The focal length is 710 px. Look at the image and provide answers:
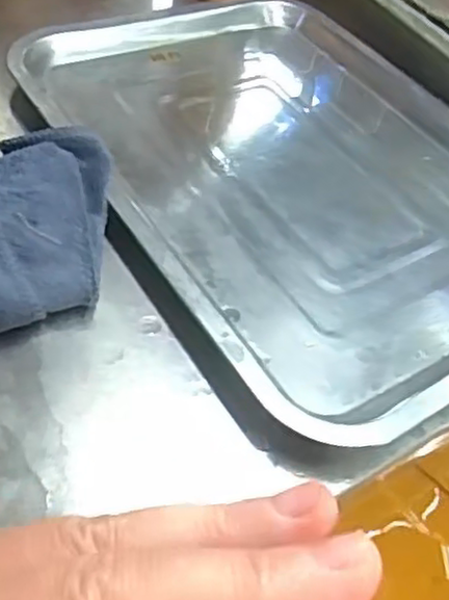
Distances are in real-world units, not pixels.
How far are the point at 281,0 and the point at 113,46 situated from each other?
0.161 meters

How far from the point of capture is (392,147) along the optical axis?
491 mm

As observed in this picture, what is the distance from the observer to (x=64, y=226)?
345mm

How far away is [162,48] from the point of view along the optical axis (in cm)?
51.1

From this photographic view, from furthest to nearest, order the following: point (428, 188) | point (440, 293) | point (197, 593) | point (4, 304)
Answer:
point (428, 188) > point (440, 293) > point (4, 304) > point (197, 593)

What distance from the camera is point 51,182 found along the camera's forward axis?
1.158 feet

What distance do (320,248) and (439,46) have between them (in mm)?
212

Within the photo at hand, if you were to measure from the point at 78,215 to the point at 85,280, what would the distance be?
3.6cm

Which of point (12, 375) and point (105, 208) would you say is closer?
point (12, 375)

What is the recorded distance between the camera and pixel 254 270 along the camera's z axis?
0.384 meters

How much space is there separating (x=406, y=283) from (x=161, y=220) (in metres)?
0.142

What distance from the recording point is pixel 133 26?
0.502 meters

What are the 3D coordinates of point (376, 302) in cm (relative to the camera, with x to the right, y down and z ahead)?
(8.2, 0.1, 38.8)

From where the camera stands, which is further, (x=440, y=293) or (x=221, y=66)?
(x=221, y=66)

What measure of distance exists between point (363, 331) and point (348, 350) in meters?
0.018

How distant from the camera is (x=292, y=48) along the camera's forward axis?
1.854 ft

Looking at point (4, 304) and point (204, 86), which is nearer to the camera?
point (4, 304)

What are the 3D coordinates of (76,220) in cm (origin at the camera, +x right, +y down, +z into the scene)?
(-7.3, -3.9, 34.7)

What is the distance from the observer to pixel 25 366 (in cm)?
32.7

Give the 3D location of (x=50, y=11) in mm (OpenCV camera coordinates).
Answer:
(-139, -229, 543)

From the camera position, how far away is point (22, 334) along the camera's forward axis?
0.336 m

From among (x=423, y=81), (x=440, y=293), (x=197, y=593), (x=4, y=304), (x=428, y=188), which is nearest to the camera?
(x=197, y=593)

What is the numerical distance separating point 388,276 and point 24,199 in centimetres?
20.1
